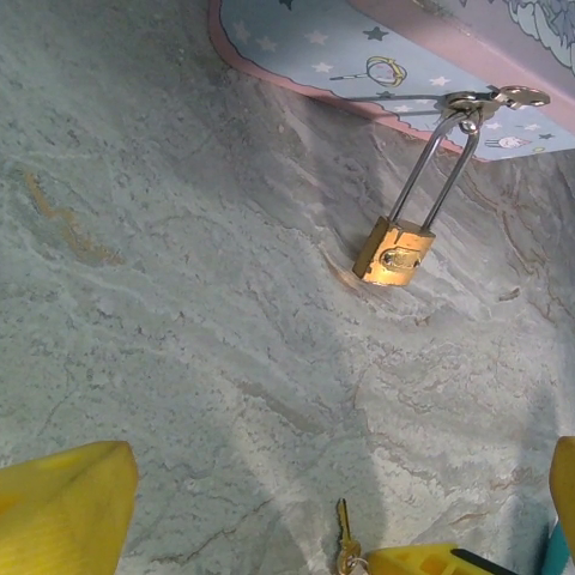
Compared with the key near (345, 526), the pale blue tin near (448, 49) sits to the right in the photo.
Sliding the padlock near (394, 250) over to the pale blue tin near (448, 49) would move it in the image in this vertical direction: up.
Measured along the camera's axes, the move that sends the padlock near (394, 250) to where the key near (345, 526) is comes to 19 millimetres to the left, 119 millimetres down and 19 millimetres forward.
